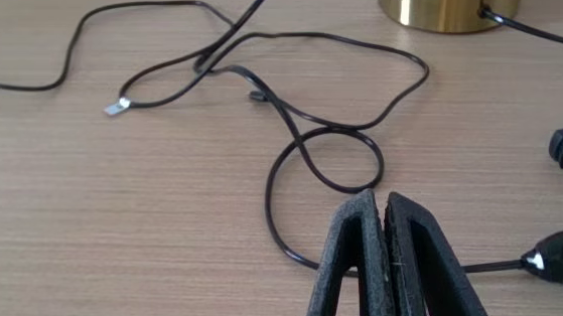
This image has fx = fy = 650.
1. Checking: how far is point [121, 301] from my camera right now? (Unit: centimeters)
Point [121, 301] sits about 33.6 cm away.
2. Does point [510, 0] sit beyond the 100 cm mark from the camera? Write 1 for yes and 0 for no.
0
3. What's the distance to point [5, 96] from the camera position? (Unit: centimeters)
Roughly 49.0 cm.
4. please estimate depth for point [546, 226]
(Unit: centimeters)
35.4 cm.
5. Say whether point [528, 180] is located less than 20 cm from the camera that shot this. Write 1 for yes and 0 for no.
0
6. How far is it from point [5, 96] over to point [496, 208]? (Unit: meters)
Around 0.352 m.
